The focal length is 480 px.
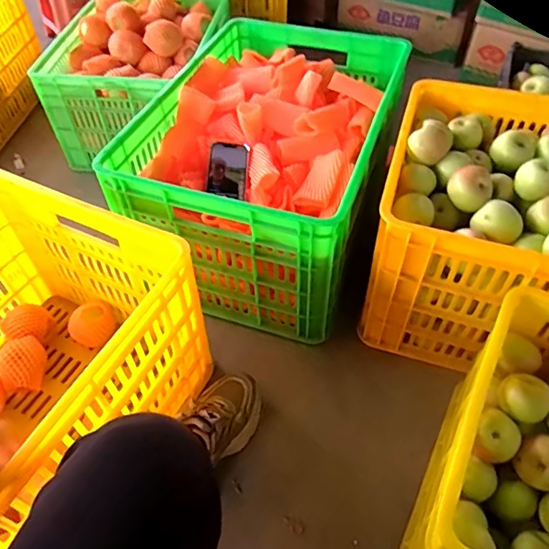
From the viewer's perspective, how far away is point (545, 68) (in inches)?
42.59

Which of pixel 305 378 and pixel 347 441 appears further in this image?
pixel 305 378

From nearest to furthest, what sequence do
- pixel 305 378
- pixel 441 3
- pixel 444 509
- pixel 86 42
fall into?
pixel 444 509 < pixel 305 378 < pixel 86 42 < pixel 441 3

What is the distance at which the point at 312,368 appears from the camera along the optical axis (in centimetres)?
90.9

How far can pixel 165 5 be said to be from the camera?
4.112 feet

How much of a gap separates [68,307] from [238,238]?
473mm

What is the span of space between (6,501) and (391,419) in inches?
22.80

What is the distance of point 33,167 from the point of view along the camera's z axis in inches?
51.37

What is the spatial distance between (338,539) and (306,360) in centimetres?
30.5

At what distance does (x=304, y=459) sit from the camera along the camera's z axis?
796 millimetres

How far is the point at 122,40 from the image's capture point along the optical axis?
1150 mm

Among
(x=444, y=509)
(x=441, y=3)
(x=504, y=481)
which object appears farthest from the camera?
(x=441, y=3)

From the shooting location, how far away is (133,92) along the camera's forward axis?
3.520 feet

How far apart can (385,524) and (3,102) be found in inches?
53.75

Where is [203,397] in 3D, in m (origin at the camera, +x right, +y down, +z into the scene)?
(-0.120, 0.209, 0.820)

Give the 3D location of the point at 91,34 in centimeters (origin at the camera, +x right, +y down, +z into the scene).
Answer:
(-45.1, -59.0, 118.9)

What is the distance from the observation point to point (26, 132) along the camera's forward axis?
4.497ft

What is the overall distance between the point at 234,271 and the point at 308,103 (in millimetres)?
357

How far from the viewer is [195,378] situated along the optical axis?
0.83m

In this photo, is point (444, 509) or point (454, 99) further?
point (454, 99)

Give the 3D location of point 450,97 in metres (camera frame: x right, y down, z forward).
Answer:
(0.331, -0.333, 0.907)

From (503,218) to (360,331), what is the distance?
0.34m

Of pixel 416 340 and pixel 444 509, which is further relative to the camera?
pixel 416 340
